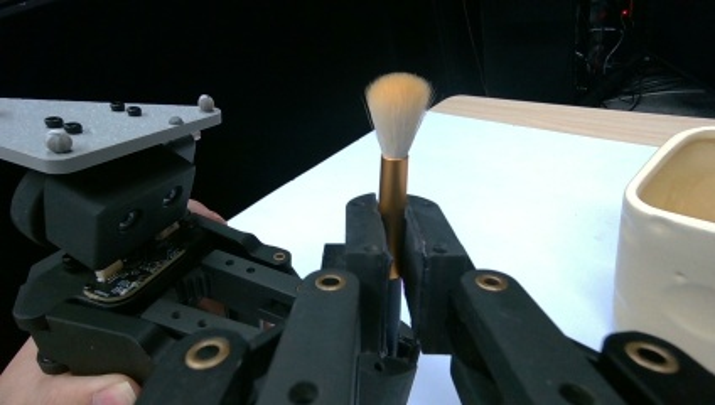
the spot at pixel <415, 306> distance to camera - 3 inches
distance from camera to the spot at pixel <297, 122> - 53 inches
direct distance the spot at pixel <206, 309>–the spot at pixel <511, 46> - 65 inches
